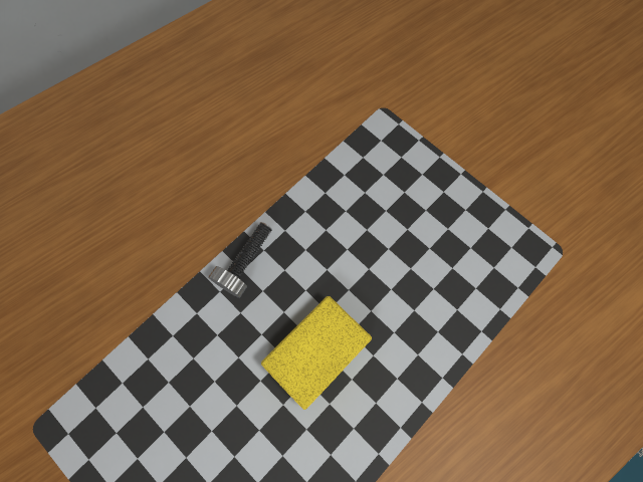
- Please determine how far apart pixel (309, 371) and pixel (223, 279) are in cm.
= 12.2
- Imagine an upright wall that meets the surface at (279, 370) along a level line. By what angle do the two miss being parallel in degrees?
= 90
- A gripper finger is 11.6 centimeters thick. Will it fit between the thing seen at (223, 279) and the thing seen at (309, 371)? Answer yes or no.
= no
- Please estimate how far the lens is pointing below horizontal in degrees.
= 71
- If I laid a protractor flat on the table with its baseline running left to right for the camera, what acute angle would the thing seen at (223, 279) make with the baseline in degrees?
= 59
